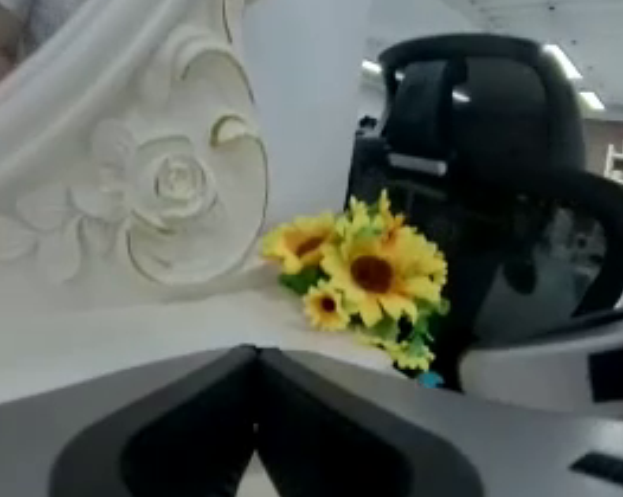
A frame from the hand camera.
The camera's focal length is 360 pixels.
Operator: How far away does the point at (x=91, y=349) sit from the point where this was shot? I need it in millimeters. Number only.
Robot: 198
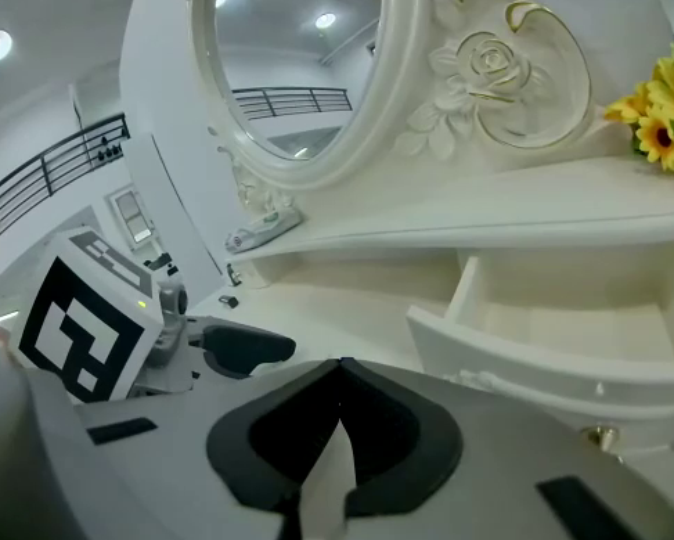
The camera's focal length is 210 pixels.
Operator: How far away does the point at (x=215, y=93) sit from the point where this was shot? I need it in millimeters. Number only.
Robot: 356
